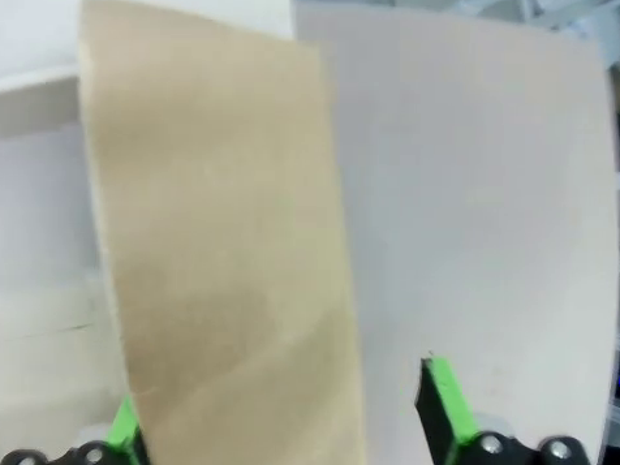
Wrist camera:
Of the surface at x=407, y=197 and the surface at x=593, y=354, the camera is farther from the surface at x=593, y=354.
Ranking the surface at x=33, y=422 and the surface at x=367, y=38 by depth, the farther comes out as the surface at x=367, y=38.
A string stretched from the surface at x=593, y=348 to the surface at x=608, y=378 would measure seven centimetres.
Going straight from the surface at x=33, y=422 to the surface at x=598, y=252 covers fifty-four centimetres.
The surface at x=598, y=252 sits forty-four centimetres from the camera.
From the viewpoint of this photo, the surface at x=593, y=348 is forty-five centimetres away.
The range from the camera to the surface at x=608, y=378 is forty-eight centimetres.
